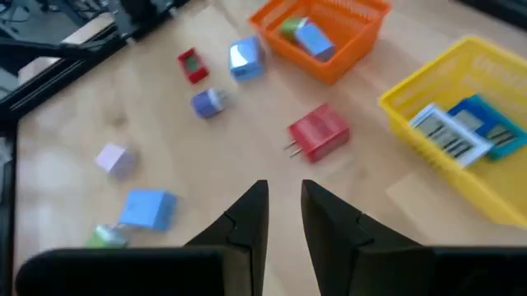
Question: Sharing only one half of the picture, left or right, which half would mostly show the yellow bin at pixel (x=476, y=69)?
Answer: right

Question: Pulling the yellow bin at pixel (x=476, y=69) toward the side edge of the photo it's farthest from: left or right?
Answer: left

